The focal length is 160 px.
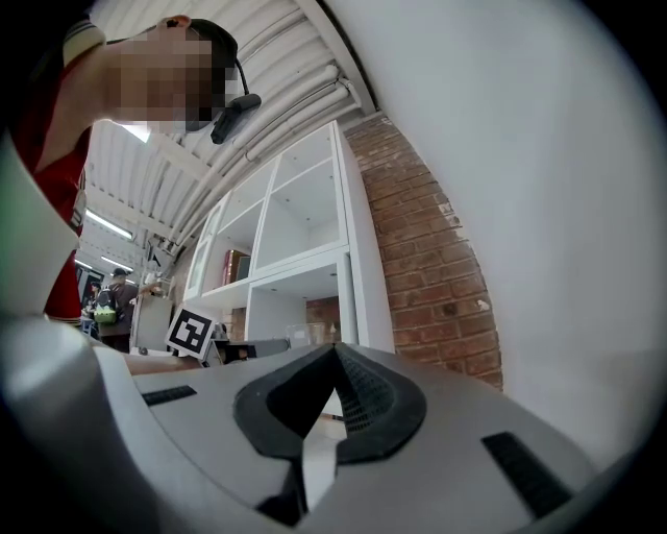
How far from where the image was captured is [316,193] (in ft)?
1.766

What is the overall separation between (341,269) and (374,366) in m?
0.200

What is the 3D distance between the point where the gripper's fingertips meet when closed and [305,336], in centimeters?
18.3

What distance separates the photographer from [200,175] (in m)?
1.415

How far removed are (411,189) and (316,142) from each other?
478 millimetres

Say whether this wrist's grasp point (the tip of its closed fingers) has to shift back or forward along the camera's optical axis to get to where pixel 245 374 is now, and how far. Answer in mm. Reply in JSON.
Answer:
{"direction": "back", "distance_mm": 47}

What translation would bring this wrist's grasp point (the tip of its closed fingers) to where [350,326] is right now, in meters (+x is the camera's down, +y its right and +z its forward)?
(0.043, 0.031, 0.121)

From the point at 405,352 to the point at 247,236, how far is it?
838 mm

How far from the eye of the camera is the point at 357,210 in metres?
0.370

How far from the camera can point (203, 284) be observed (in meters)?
0.587

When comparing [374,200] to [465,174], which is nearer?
[465,174]

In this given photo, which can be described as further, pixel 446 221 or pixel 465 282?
pixel 446 221

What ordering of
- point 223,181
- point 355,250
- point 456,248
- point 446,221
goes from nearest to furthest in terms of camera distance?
1. point 355,250
2. point 456,248
3. point 446,221
4. point 223,181

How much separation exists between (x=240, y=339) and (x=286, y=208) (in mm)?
796

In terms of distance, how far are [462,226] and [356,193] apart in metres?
0.402

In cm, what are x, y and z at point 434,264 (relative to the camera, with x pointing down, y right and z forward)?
(0.4, 33.3, 48.0)

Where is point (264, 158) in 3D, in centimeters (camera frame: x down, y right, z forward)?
(-98.1, -66.0, 124.2)

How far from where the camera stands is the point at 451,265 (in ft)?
1.479

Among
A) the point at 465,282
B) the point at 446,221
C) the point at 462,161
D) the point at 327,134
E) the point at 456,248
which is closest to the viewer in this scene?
the point at 462,161

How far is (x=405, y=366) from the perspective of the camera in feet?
0.232

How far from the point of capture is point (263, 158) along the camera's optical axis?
124.2 cm

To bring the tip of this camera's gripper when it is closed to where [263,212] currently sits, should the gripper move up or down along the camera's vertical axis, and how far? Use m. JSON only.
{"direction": "up", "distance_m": 0.226}

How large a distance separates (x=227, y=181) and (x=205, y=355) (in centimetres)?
178.1

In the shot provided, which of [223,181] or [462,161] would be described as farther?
[223,181]

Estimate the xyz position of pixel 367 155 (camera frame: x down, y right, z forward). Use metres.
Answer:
(-0.642, 0.194, 0.830)

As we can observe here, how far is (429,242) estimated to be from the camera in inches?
20.08

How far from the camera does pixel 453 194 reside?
460 millimetres
